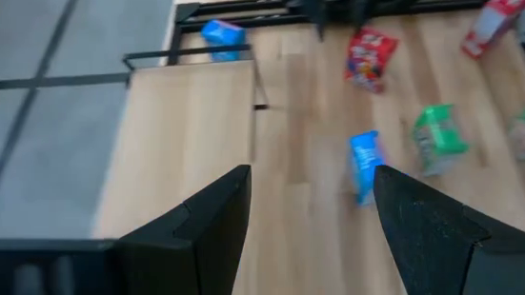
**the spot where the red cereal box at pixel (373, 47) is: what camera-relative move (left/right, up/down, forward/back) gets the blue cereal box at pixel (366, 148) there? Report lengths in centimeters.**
3.4 centimetres right; 16.3 centimetres up; 8.8 centimetres forward

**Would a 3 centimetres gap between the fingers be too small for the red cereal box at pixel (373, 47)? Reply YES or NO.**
YES

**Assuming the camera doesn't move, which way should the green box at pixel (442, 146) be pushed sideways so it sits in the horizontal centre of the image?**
Left

